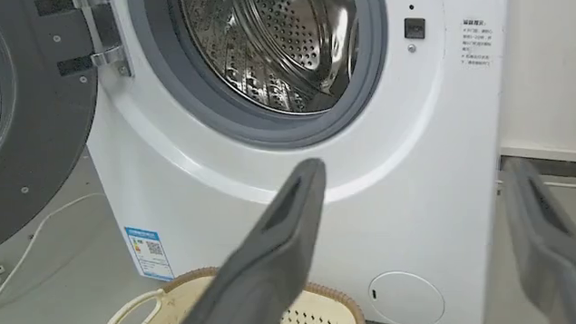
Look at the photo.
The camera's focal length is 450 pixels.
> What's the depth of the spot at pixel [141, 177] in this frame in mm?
748
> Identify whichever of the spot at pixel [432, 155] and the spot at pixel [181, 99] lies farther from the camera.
spot at pixel [181, 99]
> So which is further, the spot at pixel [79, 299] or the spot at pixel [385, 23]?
spot at pixel [79, 299]
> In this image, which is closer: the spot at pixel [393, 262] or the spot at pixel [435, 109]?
spot at pixel [435, 109]
